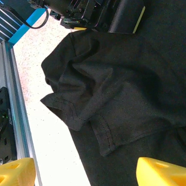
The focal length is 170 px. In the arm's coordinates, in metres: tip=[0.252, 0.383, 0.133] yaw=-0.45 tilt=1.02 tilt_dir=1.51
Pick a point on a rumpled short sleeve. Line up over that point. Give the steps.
Rumpled short sleeve: at (95, 97)
Going straight down, the gripper lands at: (142, 174)
Gap right in the picture ≈ -0.039 m
Gap up in the picture ≈ 0.093 m
Picture right, in the arm's axes = (cos(yaw), sin(yaw)) = (cos(-0.45), sin(-0.45)) = (0.900, -0.435)
Picture up, in the arm's axes = (-sin(yaw), cos(yaw)) = (0.435, 0.900)
Move = gap right × picture right + gap up × picture up = -0.039 × (0.900, -0.435) + 0.093 × (0.435, 0.900) = (0.005, 0.101) m
Goal = tip + move = (0.252, 0.383) + (0.005, 0.101) = (0.257, 0.484) m
Length of the move = √(0.005² + 0.101²) = 0.101 m
Already lined up (within 0.02 m)? 0.101 ≥ 0.02, so no
